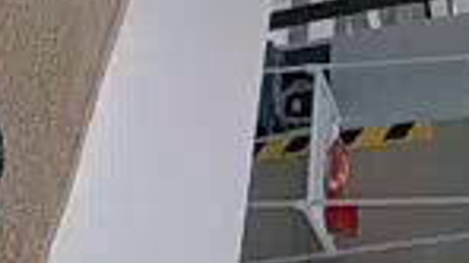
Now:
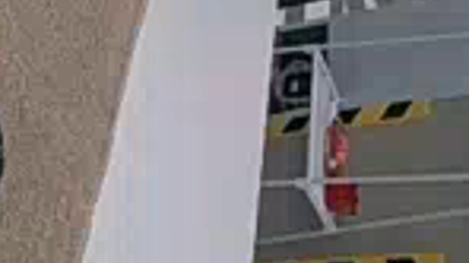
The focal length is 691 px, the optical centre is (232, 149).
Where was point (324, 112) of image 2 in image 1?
[325, 132]
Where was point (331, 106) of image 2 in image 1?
[332, 126]
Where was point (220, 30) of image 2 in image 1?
[204, 50]
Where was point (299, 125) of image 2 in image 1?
[300, 145]
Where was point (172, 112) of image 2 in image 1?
[147, 137]
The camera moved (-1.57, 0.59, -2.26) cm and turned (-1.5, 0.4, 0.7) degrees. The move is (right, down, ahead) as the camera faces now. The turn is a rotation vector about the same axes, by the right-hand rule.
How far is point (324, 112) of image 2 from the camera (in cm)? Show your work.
Match in image 1: (325, 132)
Lens distortion: small
With the camera's turn undone = (325, 132) rotated by (1.5, -0.4, -0.7) degrees = (320, 113)
Shift in x = 320 - 324 = -4 px, too small to triangulate
Depth: about 223.2 cm
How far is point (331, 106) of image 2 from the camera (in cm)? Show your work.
Match in image 1: (332, 126)
Lens distortion: small
With the camera's turn undone = (332, 126) rotated by (1.5, -0.4, -0.7) degrees = (327, 107)
Shift in x = 327 - 331 = -4 px, too small to triangulate
Depth: about 232.4 cm
